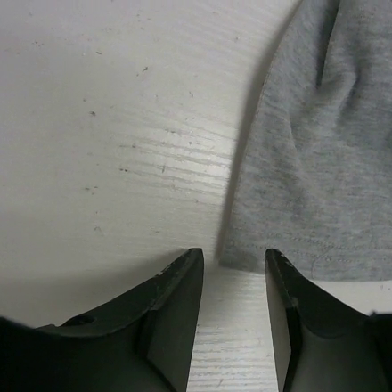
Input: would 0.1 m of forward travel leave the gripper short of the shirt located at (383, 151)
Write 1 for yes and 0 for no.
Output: 0
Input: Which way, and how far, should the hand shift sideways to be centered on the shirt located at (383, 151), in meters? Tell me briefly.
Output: Probably 0.084 m right.
